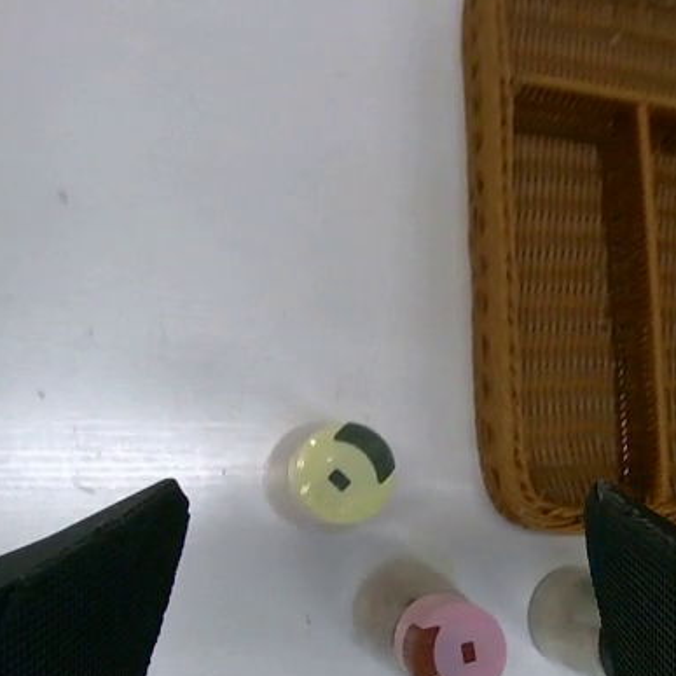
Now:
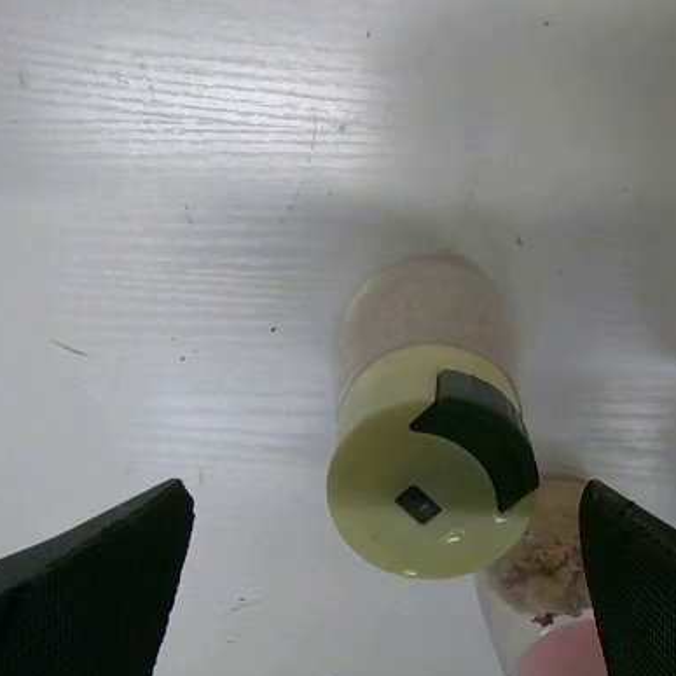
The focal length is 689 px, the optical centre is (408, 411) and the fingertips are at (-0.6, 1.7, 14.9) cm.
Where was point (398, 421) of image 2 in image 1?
[328, 436]
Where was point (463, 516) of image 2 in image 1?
[361, 485]
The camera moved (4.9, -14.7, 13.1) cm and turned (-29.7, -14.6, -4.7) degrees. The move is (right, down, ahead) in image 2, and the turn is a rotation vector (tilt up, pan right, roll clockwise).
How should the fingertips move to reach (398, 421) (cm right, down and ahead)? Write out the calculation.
Match in image 1: (328, 436)
Lens distortion: small
Without the rotation = (328, 436) rotated by (29.7, 14.6, 4.7) degrees = (524, 48)
Disparity in y = 48 - 421 = -373 px
Pixels from centre = 48 - 411 = -363 px
Depth = (focal length * move down - pixels from centre * move ahead) / disparity = (689 * (-14.7) - (-363) * 13.1) / (-373) = (-10128.3 - (-4755.3)) / (-373) = -5373 / (-373) = 14.4 cm
Right of the camera = (x - centre x) * depth / focal length = (398 - 408) * 14.4 / 689 = -0.2 cm
Down from the camera = (y - centre y) * depth / focal length = (421 - 411) * 14.4 / 689 = 0.2 cm
Offset = (right, down, depth) - fingertips = (-0.2, 0.2, 14.4) - (-0.6, 1.7, 14.9) = (0.4, -1.5, -0.5) cm
Between the fingers? maybe
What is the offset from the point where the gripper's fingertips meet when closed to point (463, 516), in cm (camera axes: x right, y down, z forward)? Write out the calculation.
Match in image 1: (361, 485)
Lens distortion: small
Without the rotation = (361, 485) rotated by (29.7, 14.6, 4.7) degrees = (555, 110)
Disparity in y = 110 - 516 = -406 px
Pixels from centre = 110 - 411 = -301 px
Depth = (focal length * move down - pixels from centre * move ahead) / disparity = (689 * (-14.7) - (-301) * 13.1) / (-406) = (-10128.3 - (-3943.1)) / (-406) = -6185.2 / (-406) = 15.2 cm
Right of the camera = (x - centre x) * depth / focal length = (463 - 408) * 15.2 / 689 = 1.2 cm
Down from the camera = (y - centre y) * depth / focal length = (516 - 411) * 15.2 / 689 = 2.3 cm
Offset = (right, down, depth) - fingertips = (1.2, 2.3, 15.2) - (-0.6, 1.7, 14.9) = (1.8, 0.6, 0.3) cm
Between the fingers? yes
